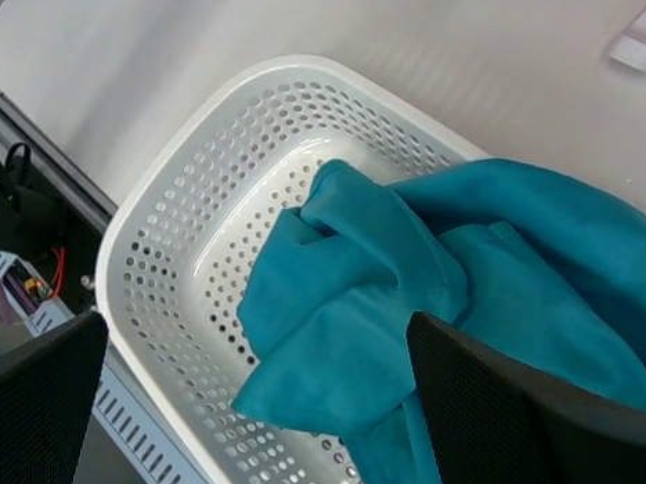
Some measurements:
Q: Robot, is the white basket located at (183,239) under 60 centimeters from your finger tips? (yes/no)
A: Yes.
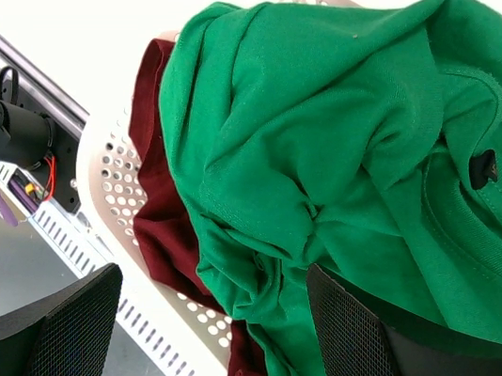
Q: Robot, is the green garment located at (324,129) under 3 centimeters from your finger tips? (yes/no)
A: No.
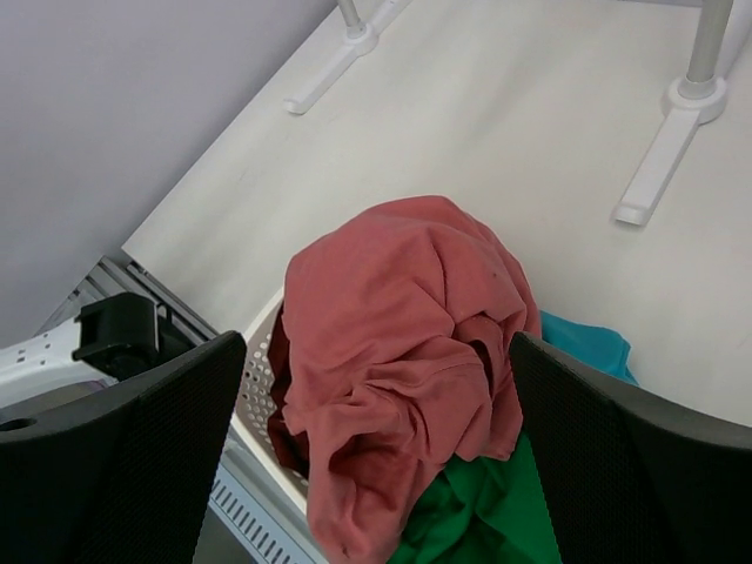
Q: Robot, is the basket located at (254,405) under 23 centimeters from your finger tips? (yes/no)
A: No.
